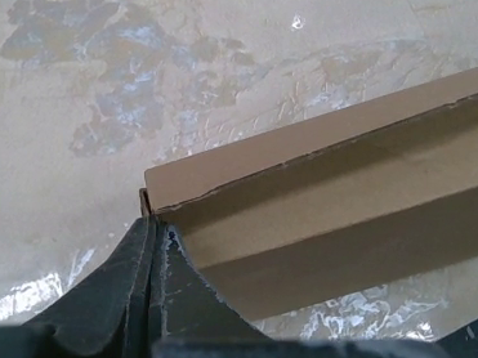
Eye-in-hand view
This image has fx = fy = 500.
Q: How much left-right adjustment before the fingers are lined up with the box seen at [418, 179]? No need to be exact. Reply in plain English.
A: It comes to 8 centimeters to the right.
